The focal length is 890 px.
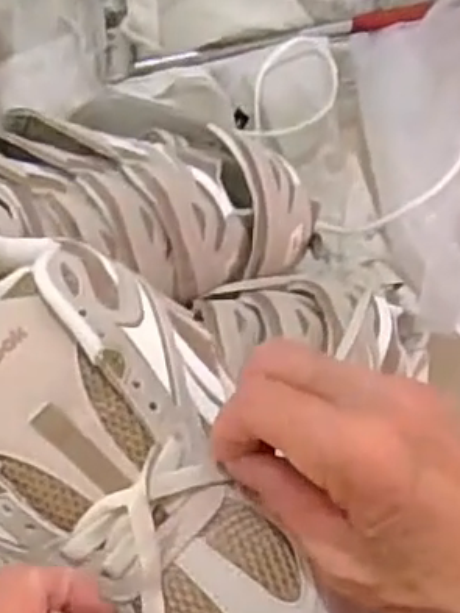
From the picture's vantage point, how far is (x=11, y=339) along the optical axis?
1.127ft

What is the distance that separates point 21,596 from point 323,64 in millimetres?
634

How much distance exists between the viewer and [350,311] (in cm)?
67.3

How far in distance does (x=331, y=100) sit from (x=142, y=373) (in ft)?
1.744

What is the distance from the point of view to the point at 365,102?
2.665 feet

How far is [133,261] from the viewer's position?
0.670 metres

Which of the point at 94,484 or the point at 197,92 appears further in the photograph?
the point at 197,92

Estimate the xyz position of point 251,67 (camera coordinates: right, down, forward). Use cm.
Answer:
(1.8, -21.1, 82.2)

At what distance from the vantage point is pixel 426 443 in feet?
0.938

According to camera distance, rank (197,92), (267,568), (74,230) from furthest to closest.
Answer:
(197,92) → (74,230) → (267,568)

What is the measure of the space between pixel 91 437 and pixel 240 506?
63 mm

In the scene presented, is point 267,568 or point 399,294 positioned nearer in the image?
point 267,568

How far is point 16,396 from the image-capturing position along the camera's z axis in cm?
33.6

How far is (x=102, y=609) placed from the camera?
0.319 metres

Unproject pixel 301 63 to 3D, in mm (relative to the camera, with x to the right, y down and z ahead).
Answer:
(61, -212, 816)

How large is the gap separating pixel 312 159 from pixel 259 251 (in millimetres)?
151

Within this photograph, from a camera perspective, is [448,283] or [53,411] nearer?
[53,411]

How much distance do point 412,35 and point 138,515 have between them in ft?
1.921

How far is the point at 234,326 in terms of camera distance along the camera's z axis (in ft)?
2.217

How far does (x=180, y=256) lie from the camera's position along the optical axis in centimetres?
68.5

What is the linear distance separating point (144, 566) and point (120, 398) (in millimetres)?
66

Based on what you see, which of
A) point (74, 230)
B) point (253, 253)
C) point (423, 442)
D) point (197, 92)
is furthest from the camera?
point (197, 92)

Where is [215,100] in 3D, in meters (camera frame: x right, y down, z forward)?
(-0.014, -0.181, 0.811)
